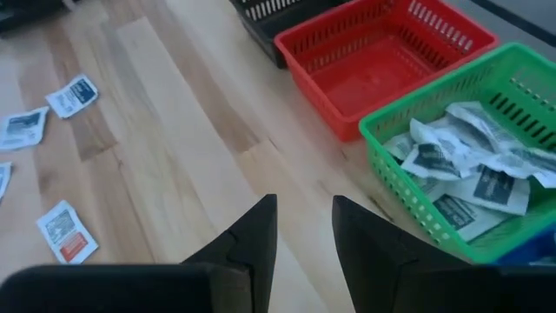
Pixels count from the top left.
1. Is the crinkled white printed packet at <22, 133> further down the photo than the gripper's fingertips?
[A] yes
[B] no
[B] no
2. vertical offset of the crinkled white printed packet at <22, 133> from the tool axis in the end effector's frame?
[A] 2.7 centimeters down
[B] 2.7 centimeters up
[A] 2.7 centimeters down
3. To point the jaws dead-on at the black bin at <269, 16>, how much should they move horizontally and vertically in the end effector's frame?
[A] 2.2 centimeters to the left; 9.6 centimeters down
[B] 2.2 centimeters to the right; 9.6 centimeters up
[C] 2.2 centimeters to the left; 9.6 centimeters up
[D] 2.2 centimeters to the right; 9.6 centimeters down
[C] 2.2 centimeters to the left; 9.6 centimeters up
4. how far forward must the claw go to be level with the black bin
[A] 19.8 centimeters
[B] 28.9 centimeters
[B] 28.9 centimeters
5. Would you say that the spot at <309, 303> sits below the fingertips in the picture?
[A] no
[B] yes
[B] yes
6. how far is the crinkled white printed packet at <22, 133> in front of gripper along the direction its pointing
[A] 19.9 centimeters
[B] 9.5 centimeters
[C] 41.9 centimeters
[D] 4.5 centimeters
[A] 19.9 centimeters
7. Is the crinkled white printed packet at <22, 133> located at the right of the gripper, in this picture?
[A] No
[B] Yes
[A] No
